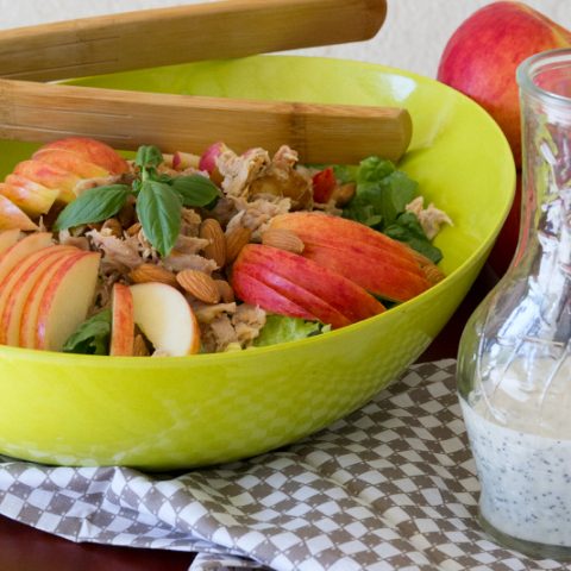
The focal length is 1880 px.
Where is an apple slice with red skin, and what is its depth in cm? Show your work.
Position in the image: (361, 255)
Endpoints: (276, 217), (430, 286)
Span in pixels = sqrt((430 - 276)^2 + (286 - 217)^2) = 169 px
Real span ≈ 7.5 cm
Depth = focal length * real span / span in pixels = 1880 * 7.5 / 169 = 83.4 cm
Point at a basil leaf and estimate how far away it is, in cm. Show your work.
Position in the image: (93, 206)
Endpoints: (52, 227), (130, 189)
Span in pixels = sqrt((130 - 52)^2 + (227 - 189)^2) = 87 px
Real span ≈ 3.8 cm
Depth = focal length * real span / span in pixels = 1880 * 3.8 / 87 = 82.1 cm
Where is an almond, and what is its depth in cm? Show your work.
Position in the image: (214, 240)
Endpoints: (207, 218), (221, 267)
Span in pixels = sqrt((221 - 207)^2 + (267 - 218)^2) = 51 px
Real span ≈ 2.3 cm
Depth = focal length * real span / span in pixels = 1880 * 2.3 / 51 = 84.8 cm
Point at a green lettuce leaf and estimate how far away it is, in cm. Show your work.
Position in the image: (287, 330)
Endpoints: (257, 337), (330, 326)
Span in pixels = sqrt((330 - 257)^2 + (337 - 326)^2) = 74 px
Real span ≈ 3.2 cm
Depth = focal length * real span / span in pixels = 1880 * 3.2 / 74 = 81.3 cm
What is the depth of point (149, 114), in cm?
91.8
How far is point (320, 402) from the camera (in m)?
0.787
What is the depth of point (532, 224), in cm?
74.4
